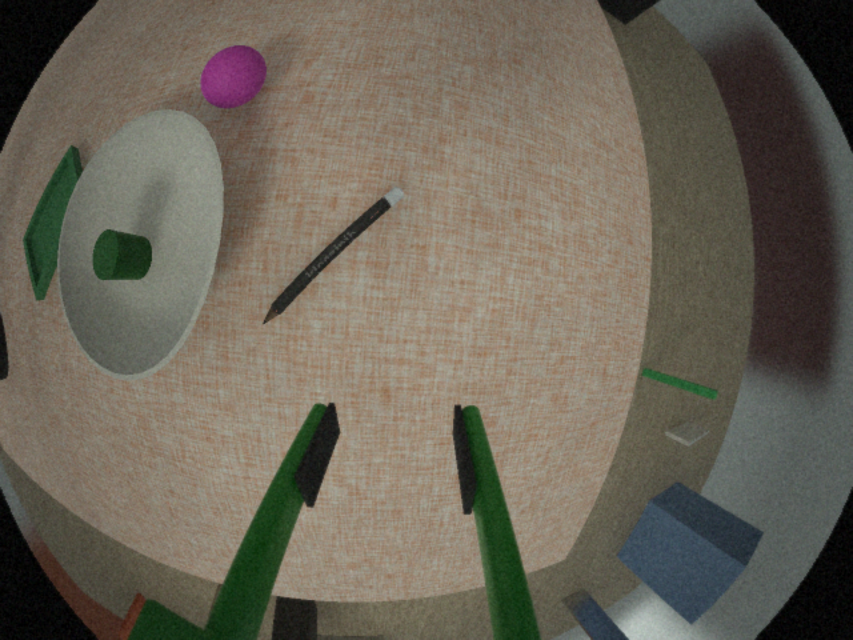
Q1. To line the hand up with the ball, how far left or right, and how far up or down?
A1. 8.6 cm left; 15.3 cm up.

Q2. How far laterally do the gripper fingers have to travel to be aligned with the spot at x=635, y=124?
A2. 21.7 cm right.

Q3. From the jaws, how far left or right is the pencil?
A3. 3.4 cm left.

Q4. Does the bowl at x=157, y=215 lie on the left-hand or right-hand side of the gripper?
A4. Left.

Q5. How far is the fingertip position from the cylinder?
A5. 15.6 cm.

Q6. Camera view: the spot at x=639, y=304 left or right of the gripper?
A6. Right.

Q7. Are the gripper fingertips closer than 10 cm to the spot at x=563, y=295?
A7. No.

